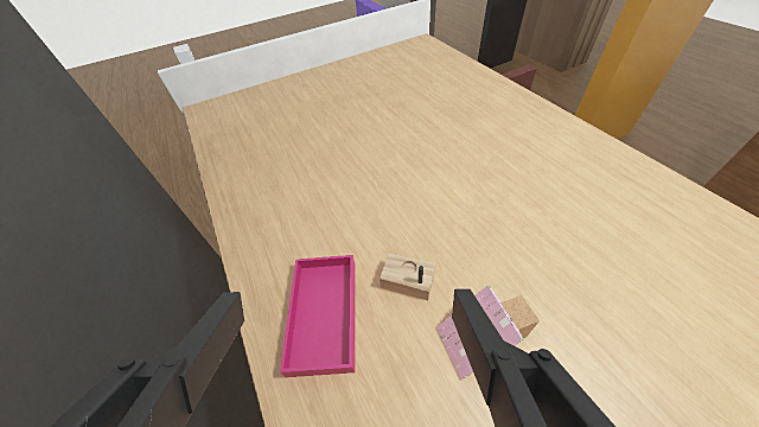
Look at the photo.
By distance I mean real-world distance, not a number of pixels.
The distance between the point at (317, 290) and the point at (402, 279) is 0.160 m.
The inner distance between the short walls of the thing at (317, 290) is 0.187 m.
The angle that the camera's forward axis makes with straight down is 40 degrees.
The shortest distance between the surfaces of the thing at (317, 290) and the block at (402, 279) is 0.047 m.
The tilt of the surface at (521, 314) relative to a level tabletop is 0 degrees.
